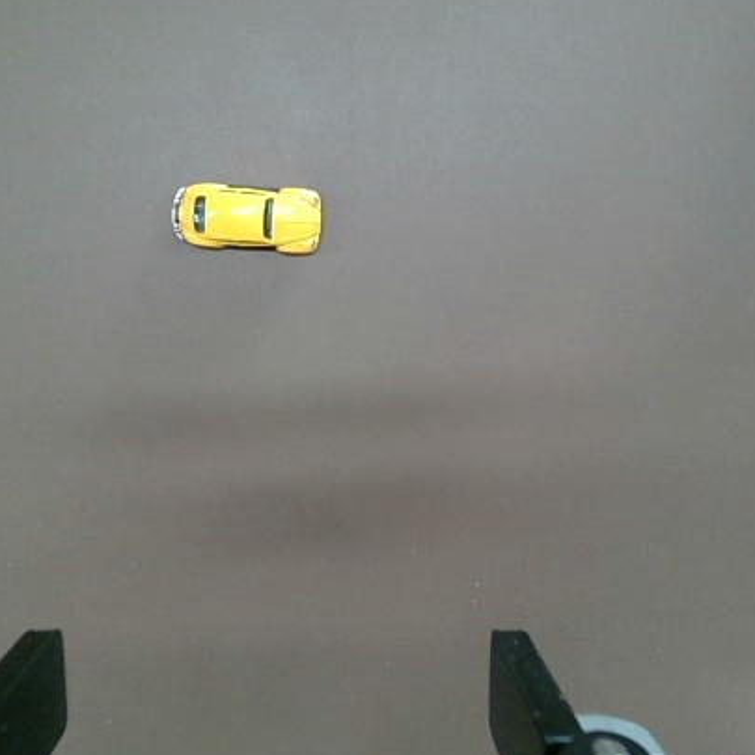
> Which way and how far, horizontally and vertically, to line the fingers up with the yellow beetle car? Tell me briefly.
4.6 cm left and 13.9 cm up, roughly.
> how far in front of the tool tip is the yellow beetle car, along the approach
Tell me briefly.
Roughly 37.0 cm ahead of the tips.
